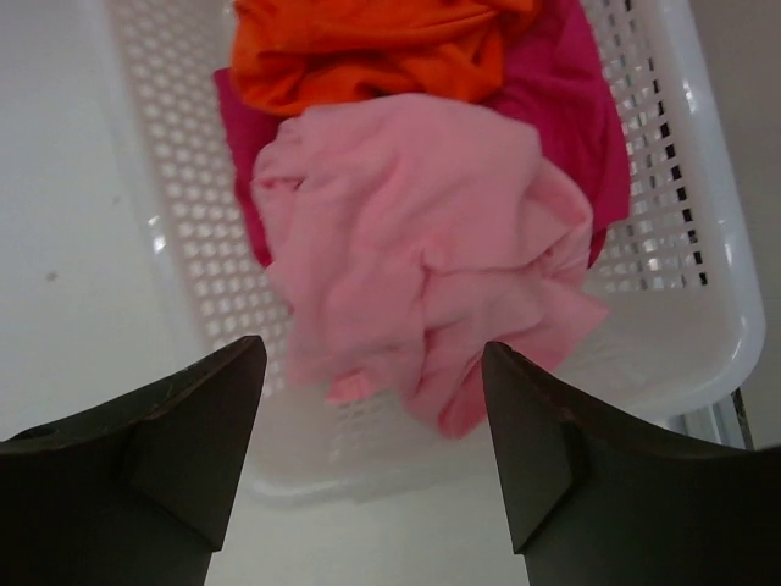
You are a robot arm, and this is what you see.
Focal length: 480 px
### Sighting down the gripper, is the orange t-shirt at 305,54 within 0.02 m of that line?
No.

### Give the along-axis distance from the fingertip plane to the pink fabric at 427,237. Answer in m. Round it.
0.07

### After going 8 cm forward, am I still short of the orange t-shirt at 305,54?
Yes.

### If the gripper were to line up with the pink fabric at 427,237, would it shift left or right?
right

